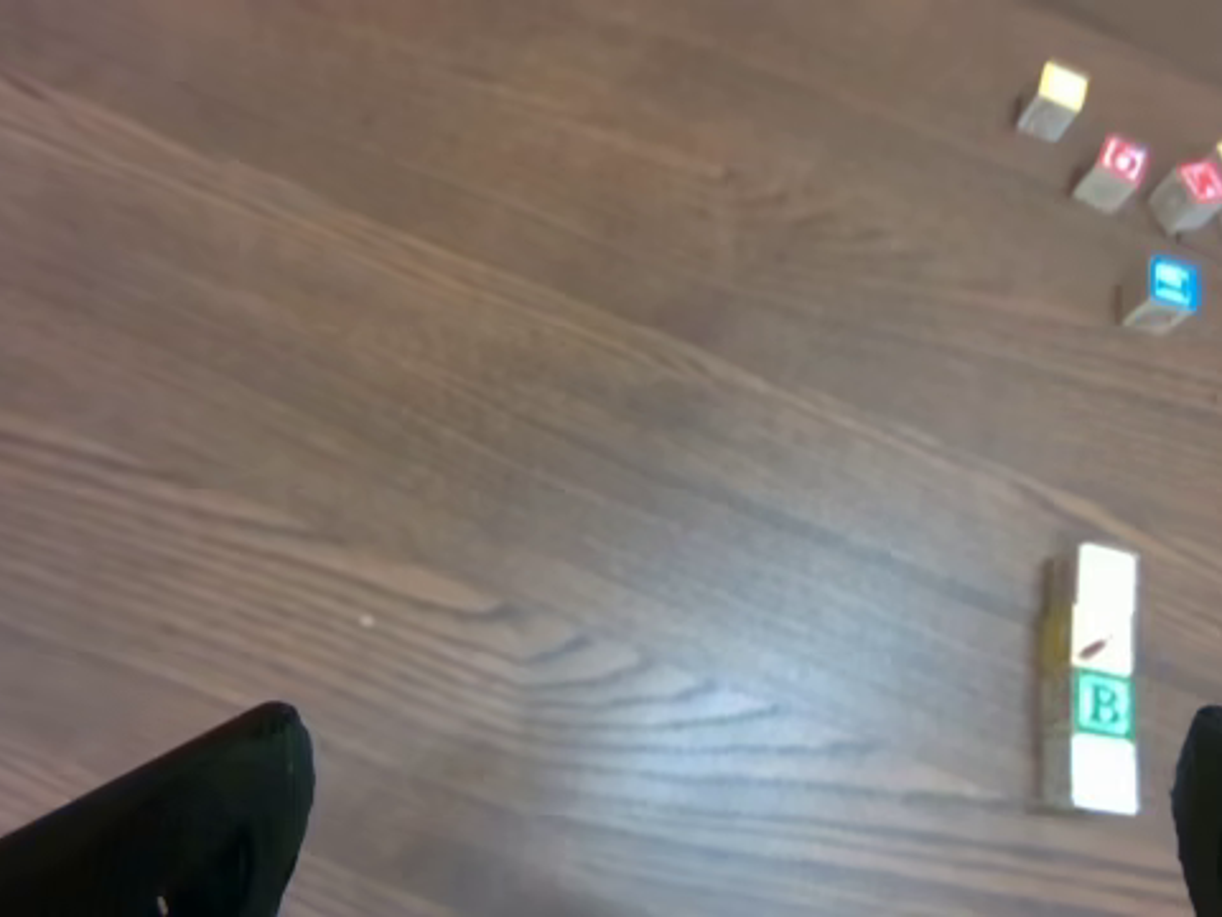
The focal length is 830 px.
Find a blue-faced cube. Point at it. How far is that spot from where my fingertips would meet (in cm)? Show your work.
Where the fingertips would meet: at (722, 752), depth ~ 9.5 cm
Blue-faced cube: at (1162, 296), depth ~ 47.3 cm
Ahead = object depth - fingertip depth = 47.3 - 9.5 = 37.8 cm
Right of the fingertips ~ 24.9 cm
Down from the fingertips ~ -12.7 cm
Total distance = sqrt(ahead**2 + right**2 + down**2) = sqrt(37.8**2 + 24.9**2 + (-12.7)**2) = 47.0 cm
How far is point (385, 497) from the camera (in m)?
0.386
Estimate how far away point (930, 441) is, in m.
0.447
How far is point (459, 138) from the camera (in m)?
0.465
